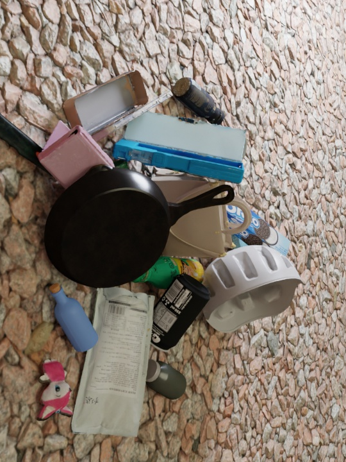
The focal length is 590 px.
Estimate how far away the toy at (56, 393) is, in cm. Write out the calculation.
Edges: (46, 359), (46, 419)
Physical span ≈ 10.0 cm
Apparent span = 419 - 359 = 60 px
Depth = focal length * physical span / apparent span = 590 * 10.0 / 60 = 98.3 cm
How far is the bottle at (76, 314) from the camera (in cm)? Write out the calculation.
Edges: (52, 285), (90, 348)
Physical span ≈ 12.9 cm
Apparent span = sqrt((90 - 52)^2 + (348 - 285)^2) = 74 px
Depth = focal length * physical span / apparent span = 590 * 12.9 / 74 = 102.9 cm
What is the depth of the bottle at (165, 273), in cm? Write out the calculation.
Edges: (142, 274), (202, 279)
Physical span ≈ 12.5 cm
Apparent span = sqrt((202 - 142)^2 + (279 - 274)^2) = 60 px
Depth = focal length * physical span / apparent span = 590 * 12.5 / 60 = 122.9 cm
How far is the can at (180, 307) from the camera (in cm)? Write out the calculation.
Edges: (199, 281), (152, 344)
Physical span ≈ 15.7 cm
Apparent span = sqrt((199 - 152)^2 + (344 - 281)^2) = 79 px
Depth = focal length * physical span / apparent span = 590 * 15.7 / 79 = 117.3 cm
